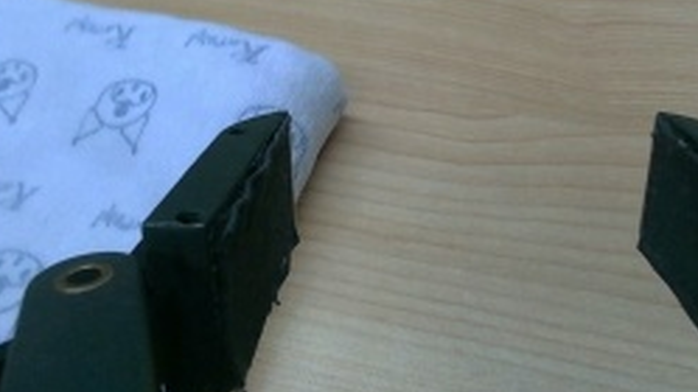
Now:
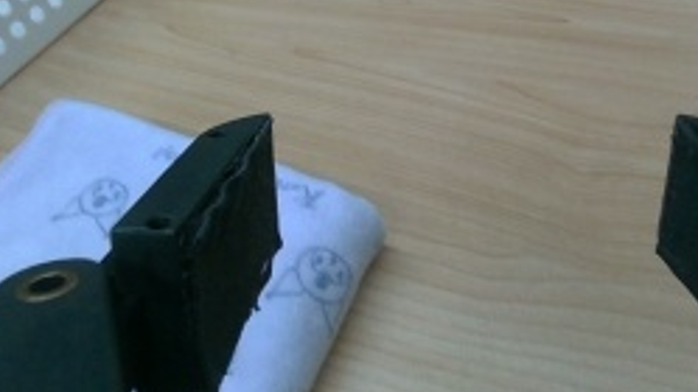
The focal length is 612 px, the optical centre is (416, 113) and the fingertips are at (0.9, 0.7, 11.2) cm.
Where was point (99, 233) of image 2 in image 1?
[3, 119]
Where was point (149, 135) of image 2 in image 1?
[61, 9]
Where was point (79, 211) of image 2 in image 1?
out of view
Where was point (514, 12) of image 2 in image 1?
out of view
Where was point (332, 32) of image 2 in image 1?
out of view
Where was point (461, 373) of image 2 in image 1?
[444, 245]
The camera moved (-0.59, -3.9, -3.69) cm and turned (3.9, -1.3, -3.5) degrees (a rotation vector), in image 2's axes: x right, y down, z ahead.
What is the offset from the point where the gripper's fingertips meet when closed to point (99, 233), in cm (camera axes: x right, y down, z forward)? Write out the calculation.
Match in image 1: (3, 119)
Lens distortion: small
With the camera's turn undone = (3, 119) rotated by (-3.9, 1.3, 3.5) degrees = (21, 136)
Shift in y = 136 - 233 = -97 px
Pixels from centre = 136 - 113 = 23 px
Depth = (focal length · move down - pixels from centre · move ahead) / shift = (612 · (-3.9) - 23 · (-3.69)) / (-97) = (-2386.8 - (-84.87)) / (-97) = -2301.93 / (-97) = 23.7 cm
Right of the camera = (x - centre x) · depth / focal length = (99 - 416) · 23.7 / 612 = -12.3 cm
Down from the camera = (y - centre y) · depth / focal length = (233 - 113) · 23.7 / 612 = 4.6 cm
Offset = (right, down, depth) - fingertips = (-12.3, 4.6, 23.7) - (0.9, 0.7, 11.2) = (-13.2, 3.9, 12.5) cm
Would the fingertips close on that exact spot? no
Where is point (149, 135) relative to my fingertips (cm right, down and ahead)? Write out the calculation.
Match in image 1: (61, 9)
Lens distortion: small
With the camera's turn undone = (61, 9) rotated by (-3.9, 1.3, 3.5) degrees = (88, 32)
Shift in y = 32 - 135 = -103 px
Pixels from centre = 32 - 113 = -81 px
Depth = (focal length · move down - pixels from centre · move ahead) / shift = (612 · (-3.9) - (-81) · (-3.69)) / (-103) = (-2386.8 - 298.89) / (-103) = -2685.69 / (-103) = 26.1 cm
Right of the camera = (x - centre x) · depth / focal length = (149 - 416) · 26.1 / 612 = -11.4 cm
Down from the camera = (y - centre y) · depth / focal length = (135 - 113) · 26.1 / 612 = 0.9 cm
Offset = (right, down, depth) - fingertips = (-11.4, 0.9, 26.1) - (0.9, 0.7, 11.2) = (-12.3, 0.2, 14.9) cm
Would the fingertips close on that exact spot? no
